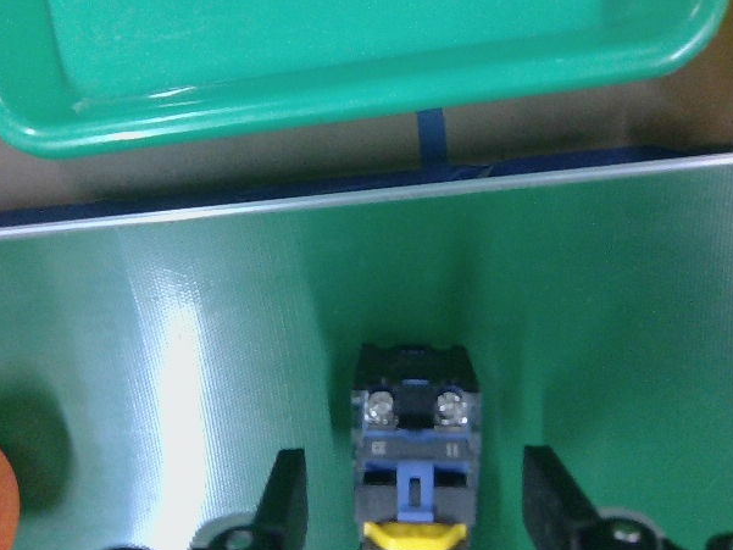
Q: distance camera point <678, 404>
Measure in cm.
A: 16 centimetres
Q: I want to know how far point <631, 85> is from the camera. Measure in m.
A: 0.20 metres
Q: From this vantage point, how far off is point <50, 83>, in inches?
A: 8 inches
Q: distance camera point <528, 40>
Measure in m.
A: 0.20 metres
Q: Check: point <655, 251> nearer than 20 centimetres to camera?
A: yes
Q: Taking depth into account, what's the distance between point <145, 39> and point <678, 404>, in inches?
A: 8 inches
